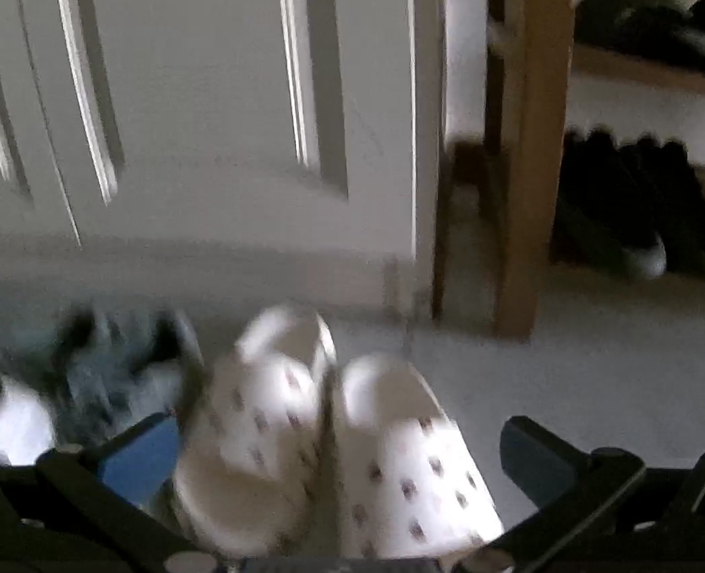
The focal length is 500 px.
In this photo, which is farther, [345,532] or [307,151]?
[307,151]

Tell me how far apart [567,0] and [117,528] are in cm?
38.0

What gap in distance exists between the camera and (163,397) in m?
0.37

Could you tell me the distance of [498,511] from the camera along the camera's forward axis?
34.3 centimetres

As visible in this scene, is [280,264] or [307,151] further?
[280,264]

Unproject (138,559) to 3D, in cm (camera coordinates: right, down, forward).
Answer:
(-2.8, 3.6, 5.5)

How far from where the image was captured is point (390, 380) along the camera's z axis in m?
0.42

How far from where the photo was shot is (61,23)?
36.5cm

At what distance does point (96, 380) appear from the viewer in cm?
33.1

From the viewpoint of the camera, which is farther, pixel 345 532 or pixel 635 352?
pixel 635 352

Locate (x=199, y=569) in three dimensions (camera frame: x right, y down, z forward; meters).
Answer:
(-0.019, 0.035, 0.053)

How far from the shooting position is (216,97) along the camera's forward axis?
0.40 meters

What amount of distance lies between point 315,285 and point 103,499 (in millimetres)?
450

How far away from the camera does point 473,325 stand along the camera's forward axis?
0.52 m

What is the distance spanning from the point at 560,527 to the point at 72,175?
1.763 ft

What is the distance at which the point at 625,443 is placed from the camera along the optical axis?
38.0cm

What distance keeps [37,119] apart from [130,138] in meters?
0.12

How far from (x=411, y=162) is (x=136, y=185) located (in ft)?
0.87

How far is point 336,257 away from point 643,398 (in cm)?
33.0

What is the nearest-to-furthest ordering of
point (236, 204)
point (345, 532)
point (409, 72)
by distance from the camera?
point (345, 532) < point (409, 72) < point (236, 204)

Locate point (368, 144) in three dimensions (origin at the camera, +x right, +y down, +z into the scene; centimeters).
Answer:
(1.4, -11.6, 40.1)

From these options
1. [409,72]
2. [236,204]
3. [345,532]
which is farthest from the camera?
[236,204]

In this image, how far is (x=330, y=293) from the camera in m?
0.52
